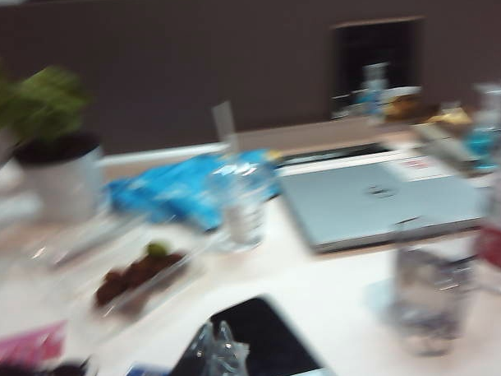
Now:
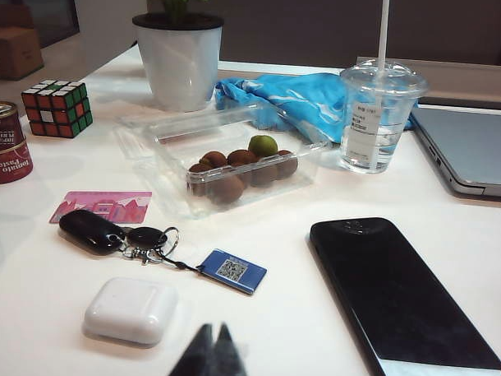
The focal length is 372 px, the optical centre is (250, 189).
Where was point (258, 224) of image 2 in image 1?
[165, 327]
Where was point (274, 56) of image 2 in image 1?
[156, 144]
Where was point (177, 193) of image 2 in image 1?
[89, 316]
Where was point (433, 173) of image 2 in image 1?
[298, 236]
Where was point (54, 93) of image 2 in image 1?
out of view
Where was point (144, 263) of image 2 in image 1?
out of view
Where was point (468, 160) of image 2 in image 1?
[318, 220]
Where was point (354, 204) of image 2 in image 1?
[241, 283]
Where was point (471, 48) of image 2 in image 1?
[312, 112]
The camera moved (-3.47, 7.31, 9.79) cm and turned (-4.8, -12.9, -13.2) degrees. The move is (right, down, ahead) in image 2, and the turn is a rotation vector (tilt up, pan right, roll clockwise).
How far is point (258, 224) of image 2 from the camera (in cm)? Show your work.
Same point in image 1: (165, 327)
Lens distortion: small
Corrected for the turn = (165, 327) rotated by (4.8, 12.9, 13.2) degrees = (227, 277)
Parallax in y = 277 − 224 = 53 px
Pixels from centre = 277 − 189 = 88 px
Depth = (focal length × move down − pixels from centre × move ahead) / parallax = (372 × 7.31 − 88 × 9.79) / 53 = (2719.32 − 861.52) / 53 = 1857.8 / 53 = 35.1 cm
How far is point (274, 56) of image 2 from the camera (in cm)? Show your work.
Same point in image 1: (156, 144)
Lens distortion: small
Corrected for the turn = (156, 144) rotated by (4.8, 12.9, 13.2) degrees = (256, 103)
Parallax in y = 103 − 56 = 47 px
Pixels from centre = 103 − 189 = -86 px
Depth = (focal length × move down − pixels from centre × move ahead) / parallax = (372 × 7.31 − (-86) × 9.79) / 47 = (2719.32 − (-841.94)) / 47 = 3561.26 / 47 = 75.8 cm
